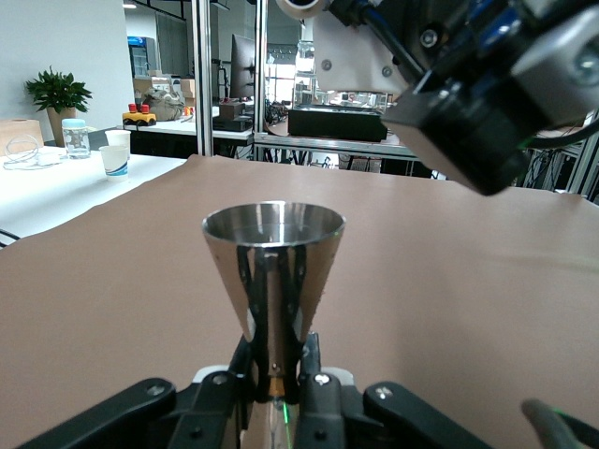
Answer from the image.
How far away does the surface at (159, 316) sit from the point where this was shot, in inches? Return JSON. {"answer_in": 17.0}
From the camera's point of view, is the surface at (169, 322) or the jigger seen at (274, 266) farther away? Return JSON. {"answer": "surface at (169, 322)"}
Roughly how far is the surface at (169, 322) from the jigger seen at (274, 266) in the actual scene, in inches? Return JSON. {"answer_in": 14.4}
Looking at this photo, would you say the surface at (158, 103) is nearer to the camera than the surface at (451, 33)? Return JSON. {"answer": false}
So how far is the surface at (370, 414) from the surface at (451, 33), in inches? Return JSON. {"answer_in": 7.0}
